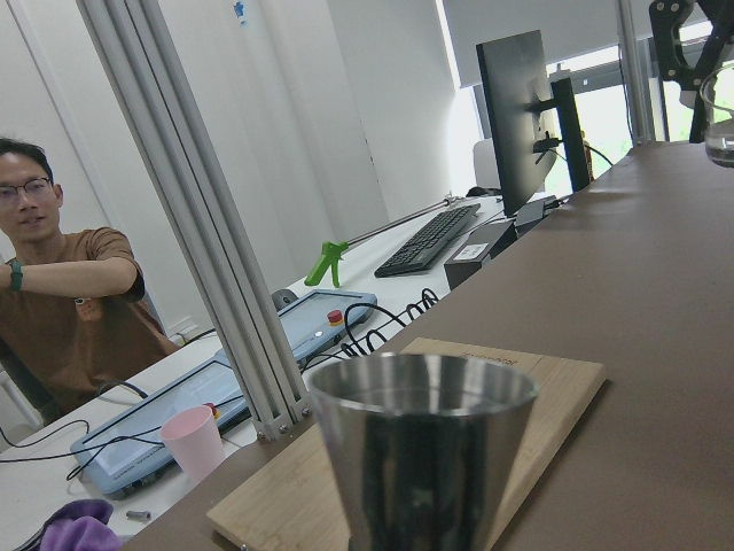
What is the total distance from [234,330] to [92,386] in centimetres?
103.5

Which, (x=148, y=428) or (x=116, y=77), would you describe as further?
(x=148, y=428)

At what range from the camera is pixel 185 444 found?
715mm

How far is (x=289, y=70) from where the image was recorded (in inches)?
99.67

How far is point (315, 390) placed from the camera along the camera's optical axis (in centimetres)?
10.4

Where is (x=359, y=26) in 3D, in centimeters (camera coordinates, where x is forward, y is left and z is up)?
(239.9, 3.7, 113.2)

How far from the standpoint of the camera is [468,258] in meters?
1.063

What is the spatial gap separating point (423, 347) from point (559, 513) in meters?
0.290

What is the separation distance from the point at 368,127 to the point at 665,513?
2263 mm

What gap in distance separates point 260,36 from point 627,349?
7.802ft

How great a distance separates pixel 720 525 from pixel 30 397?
1.626 meters

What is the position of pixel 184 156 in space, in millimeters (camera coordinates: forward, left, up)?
(505, 174, 115)

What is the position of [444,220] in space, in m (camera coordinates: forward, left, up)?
(1.528, -0.220, 0.165)

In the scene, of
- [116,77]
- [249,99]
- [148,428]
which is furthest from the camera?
[249,99]

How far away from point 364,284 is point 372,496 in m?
1.204

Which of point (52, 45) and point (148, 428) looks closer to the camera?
point (148, 428)

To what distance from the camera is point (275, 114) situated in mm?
2590

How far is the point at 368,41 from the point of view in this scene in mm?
2440

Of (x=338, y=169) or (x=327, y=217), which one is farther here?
(x=327, y=217)

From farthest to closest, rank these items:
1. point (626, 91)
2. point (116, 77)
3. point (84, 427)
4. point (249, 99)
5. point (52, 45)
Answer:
point (249, 99) > point (52, 45) > point (626, 91) > point (84, 427) > point (116, 77)

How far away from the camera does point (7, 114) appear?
2.067 metres

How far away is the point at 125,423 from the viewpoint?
914 millimetres

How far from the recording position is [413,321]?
2.552ft
